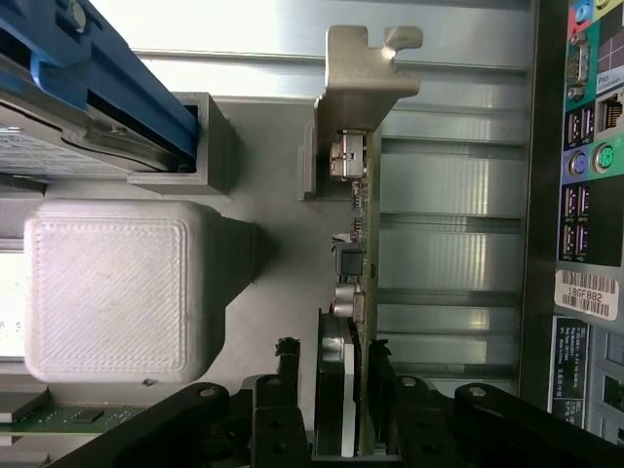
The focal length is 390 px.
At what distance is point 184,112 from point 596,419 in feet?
0.765

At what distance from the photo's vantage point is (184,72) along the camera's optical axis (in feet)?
0.656

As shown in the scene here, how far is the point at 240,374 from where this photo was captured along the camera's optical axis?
199 millimetres

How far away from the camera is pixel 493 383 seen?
203 mm

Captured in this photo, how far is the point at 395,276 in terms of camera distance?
0.666ft

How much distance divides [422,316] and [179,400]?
0.143 metres

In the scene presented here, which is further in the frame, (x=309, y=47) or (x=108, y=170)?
(x=309, y=47)

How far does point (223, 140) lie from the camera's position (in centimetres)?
17.8

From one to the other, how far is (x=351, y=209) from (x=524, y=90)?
11.1cm

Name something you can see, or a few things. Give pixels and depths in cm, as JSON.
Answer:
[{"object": "pale grey plastic block", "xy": [106, 292], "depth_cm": 5.6}, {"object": "thin dark gpu card", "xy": [356, 253], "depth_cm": 12.6}]

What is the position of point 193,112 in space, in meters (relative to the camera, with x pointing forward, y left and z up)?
(0.159, 0.049, 0.053)

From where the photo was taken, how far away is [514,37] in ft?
0.651

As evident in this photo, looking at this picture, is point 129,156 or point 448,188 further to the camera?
point 448,188

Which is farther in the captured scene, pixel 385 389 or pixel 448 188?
pixel 448 188

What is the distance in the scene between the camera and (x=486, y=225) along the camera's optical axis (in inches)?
7.93

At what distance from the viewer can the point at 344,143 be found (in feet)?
0.384

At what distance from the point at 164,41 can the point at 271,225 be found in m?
0.112

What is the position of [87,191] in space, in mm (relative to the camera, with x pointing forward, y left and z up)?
(194, 114, 24)
